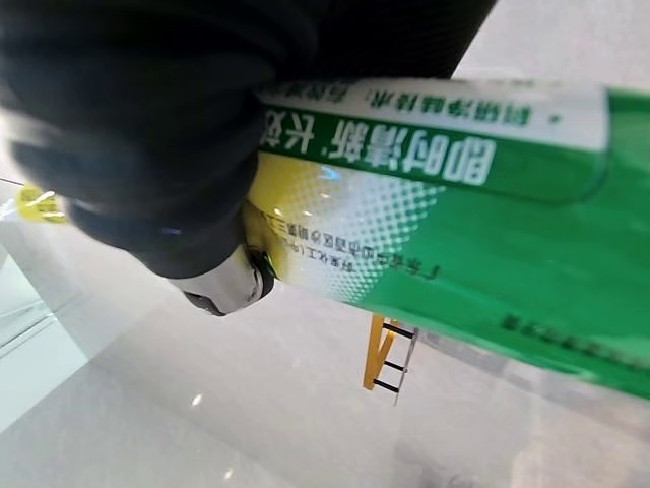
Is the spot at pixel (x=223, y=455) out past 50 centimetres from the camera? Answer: Yep
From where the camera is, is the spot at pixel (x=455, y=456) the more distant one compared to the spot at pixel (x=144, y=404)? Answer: Nope
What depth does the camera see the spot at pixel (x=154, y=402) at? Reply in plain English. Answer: Measured from the camera, the spot at pixel (x=154, y=402) is 114 centimetres away.
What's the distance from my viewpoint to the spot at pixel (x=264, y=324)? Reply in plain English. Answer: Measured from the camera, the spot at pixel (x=264, y=324) is 72 centimetres away.
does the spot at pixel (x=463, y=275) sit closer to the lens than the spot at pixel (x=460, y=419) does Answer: Yep
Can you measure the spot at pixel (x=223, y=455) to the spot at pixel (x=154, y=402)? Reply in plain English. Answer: The direct distance between the spot at pixel (x=223, y=455) and the spot at pixel (x=154, y=402) works out to 32 centimetres.
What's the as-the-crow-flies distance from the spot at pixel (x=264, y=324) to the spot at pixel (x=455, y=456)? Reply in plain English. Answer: The spot at pixel (x=264, y=324) and the spot at pixel (x=455, y=456) are 48 centimetres apart.
